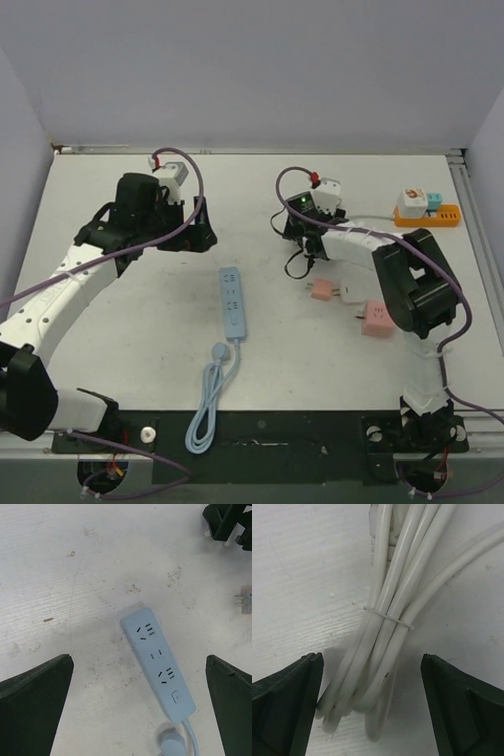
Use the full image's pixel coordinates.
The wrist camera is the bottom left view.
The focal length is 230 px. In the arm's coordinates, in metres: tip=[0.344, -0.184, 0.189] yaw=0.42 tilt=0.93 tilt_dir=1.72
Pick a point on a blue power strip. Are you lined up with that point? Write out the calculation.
Blue power strip: pixel (158, 661)
Going straight down, the gripper lands at: (99, 644)
Offset right in the picture ≈ 0.078 m
Offset up in the picture ≈ -0.024 m
Picture right, in the arm's axes = (cos(yaw), sin(yaw)) = (cos(0.42), sin(0.42)) = (0.913, 0.408)
Picture up, in the arm's axes = (-sin(yaw), cos(yaw)) = (-0.408, 0.913)
Move = offset right * picture right + offset up * picture up = 0.078 * (0.913, 0.408) + (-0.024) * (-0.408, 0.913) = (0.081, 0.010) m
Goal = tip + move = (0.344, -0.184) + (0.081, 0.010) = (0.425, -0.174) m
Distance to move = sqrt(0.081^2 + 0.010^2) = 0.082 m
Lined up (within 0.02 m)? 0.082 >= 0.02, so no
